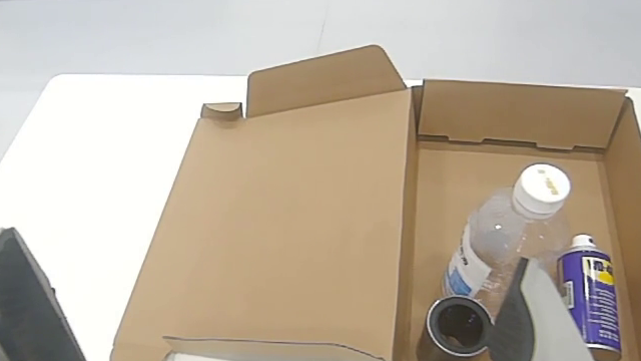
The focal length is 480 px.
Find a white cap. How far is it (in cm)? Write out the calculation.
Location: (544, 186)
Opposite edges: (524, 215), (555, 167)
Size in the image = √((555 - 524)² + (215 - 167)²) = 57 px
Real size ≈ 3.5 cm
Depth = focal length · real size / size in the image = 480 · 3.5 / 57 = 29.5 cm
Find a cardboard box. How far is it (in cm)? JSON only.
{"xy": [316, 212], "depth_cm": 47.2}
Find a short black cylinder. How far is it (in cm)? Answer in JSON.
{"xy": [455, 336], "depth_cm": 37.7}
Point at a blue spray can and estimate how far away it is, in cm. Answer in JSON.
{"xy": [588, 281], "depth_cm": 39.9}
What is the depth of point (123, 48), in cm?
210.2
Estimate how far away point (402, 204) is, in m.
0.441
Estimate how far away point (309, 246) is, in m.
0.454
